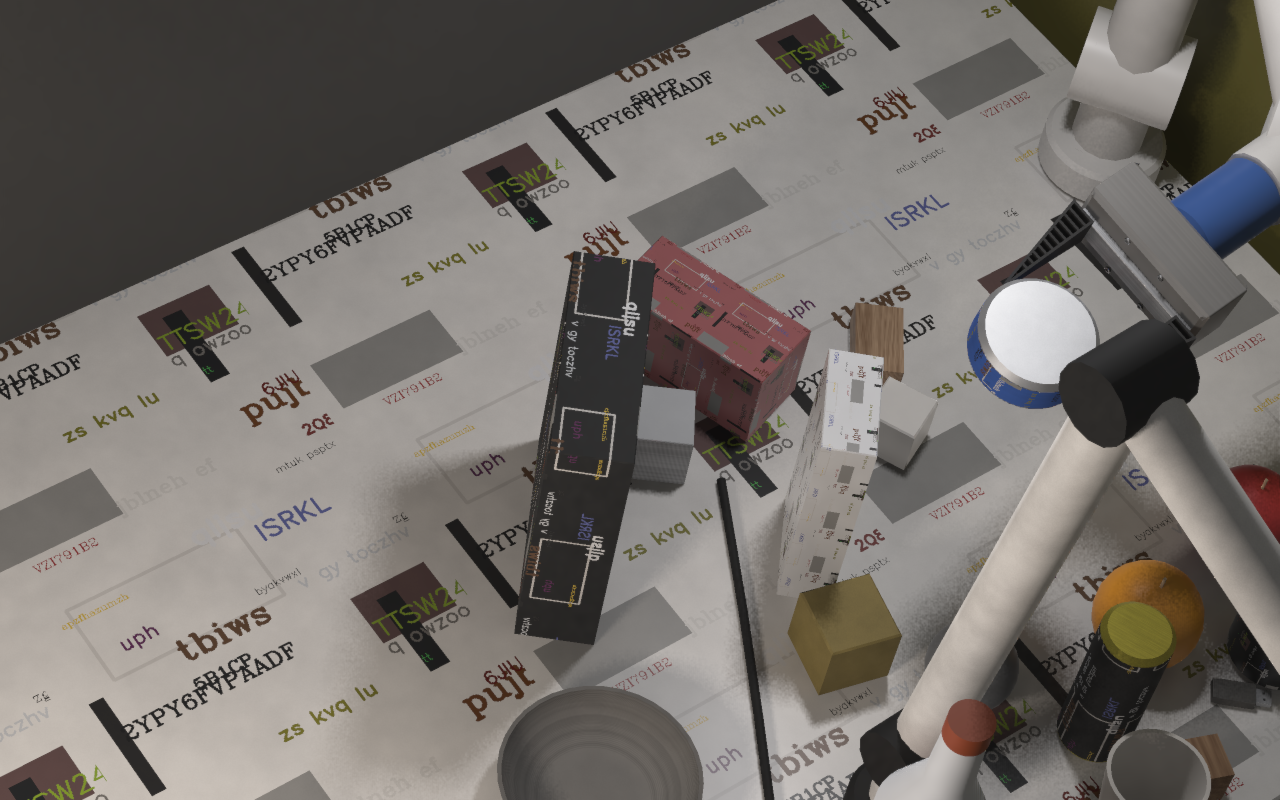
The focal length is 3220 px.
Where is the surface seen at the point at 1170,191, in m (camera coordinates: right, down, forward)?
(0.432, -0.170, 2.622)

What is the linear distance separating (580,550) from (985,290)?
49.9 cm

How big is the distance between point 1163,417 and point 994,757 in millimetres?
566

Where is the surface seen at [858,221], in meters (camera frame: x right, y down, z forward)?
(0.173, -0.142, 2.557)

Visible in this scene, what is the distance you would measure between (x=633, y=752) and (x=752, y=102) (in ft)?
2.08

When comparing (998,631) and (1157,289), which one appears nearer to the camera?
(998,631)

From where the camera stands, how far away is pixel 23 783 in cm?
215.5

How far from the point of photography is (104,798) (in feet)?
7.08

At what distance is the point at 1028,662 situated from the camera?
2.32 m

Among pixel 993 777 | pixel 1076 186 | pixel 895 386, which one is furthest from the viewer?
pixel 1076 186

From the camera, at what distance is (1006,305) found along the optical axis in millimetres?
2157

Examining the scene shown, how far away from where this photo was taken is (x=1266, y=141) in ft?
7.38

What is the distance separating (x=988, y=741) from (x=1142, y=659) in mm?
284

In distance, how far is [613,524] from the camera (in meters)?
2.16

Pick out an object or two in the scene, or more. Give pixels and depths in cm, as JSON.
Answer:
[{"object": "block", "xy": [665, 434], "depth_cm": 234.1}, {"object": "box", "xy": [831, 472], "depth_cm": 220.7}]

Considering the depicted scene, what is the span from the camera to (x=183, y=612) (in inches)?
88.71

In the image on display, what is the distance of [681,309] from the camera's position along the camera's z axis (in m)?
2.38

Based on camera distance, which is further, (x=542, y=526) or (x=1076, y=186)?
(x=1076, y=186)
